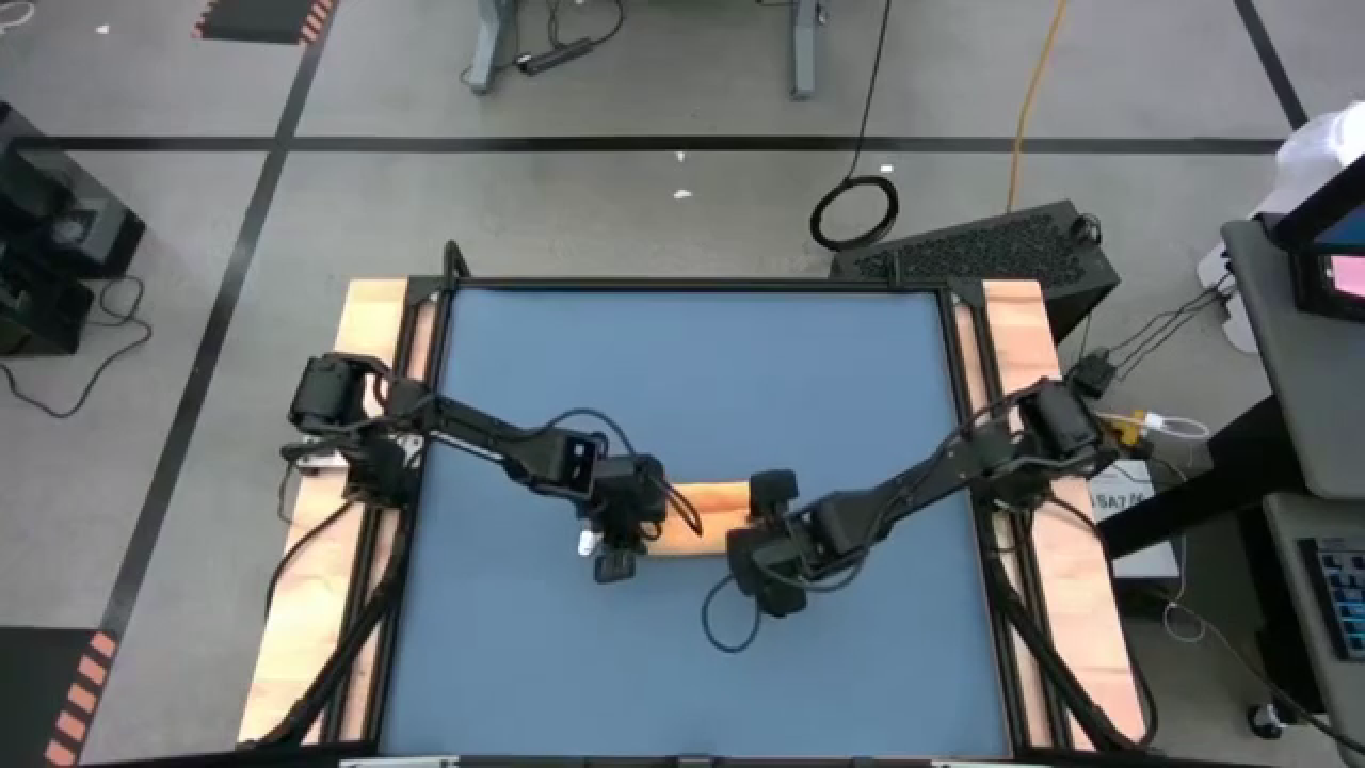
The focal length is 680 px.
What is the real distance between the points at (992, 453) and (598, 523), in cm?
49.2
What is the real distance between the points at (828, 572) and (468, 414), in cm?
43.2
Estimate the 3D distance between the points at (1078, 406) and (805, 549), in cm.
31.6
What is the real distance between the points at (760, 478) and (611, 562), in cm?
22.4
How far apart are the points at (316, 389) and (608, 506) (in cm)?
37.1
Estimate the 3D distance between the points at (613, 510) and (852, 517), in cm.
31.2
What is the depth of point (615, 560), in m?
0.878
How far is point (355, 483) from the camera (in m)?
0.892
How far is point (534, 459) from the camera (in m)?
0.778
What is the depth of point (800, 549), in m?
0.772
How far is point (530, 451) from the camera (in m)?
0.778
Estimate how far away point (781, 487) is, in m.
0.913
